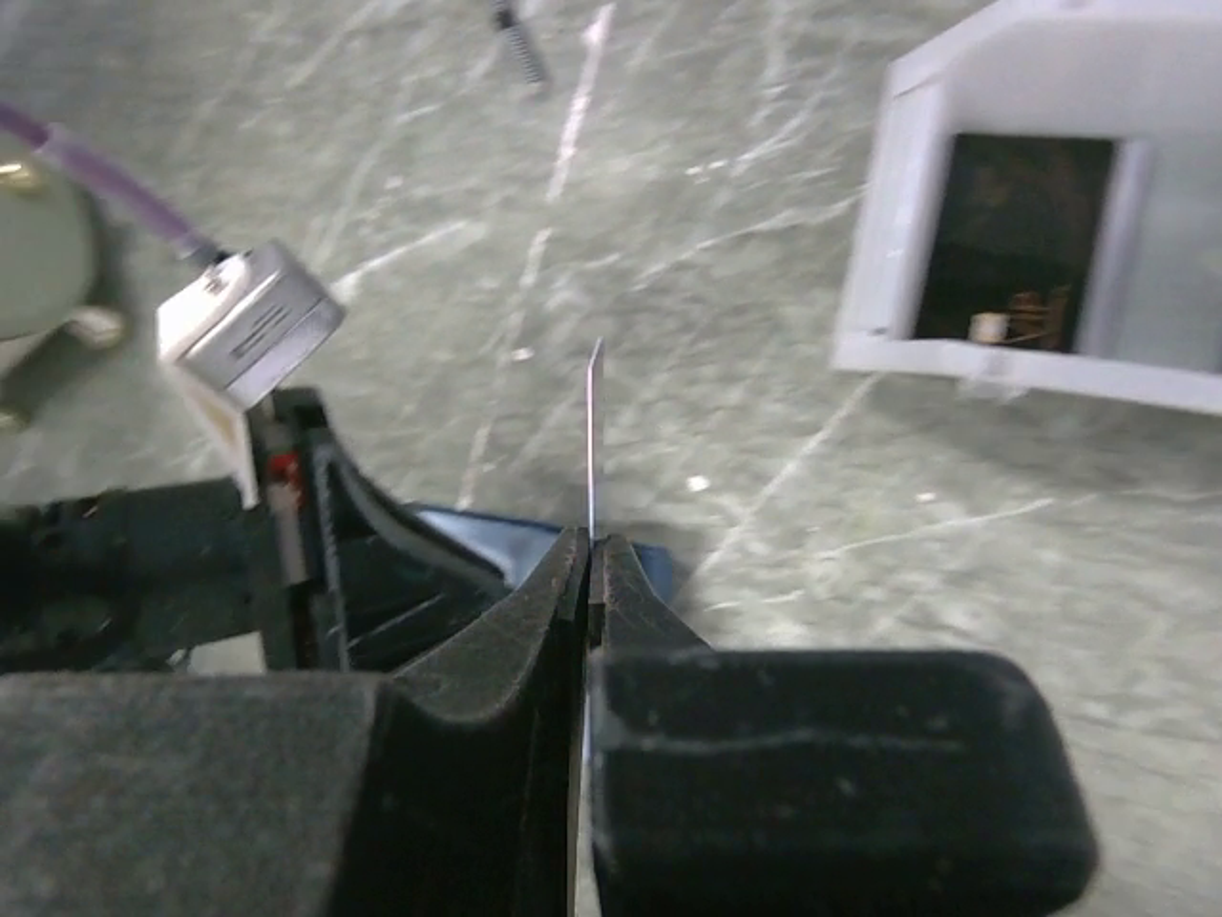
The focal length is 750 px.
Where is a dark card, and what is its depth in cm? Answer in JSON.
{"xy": [1016, 237], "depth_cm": 28.7}
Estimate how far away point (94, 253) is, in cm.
49.2
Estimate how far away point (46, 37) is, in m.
0.528
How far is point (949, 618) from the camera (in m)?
0.306
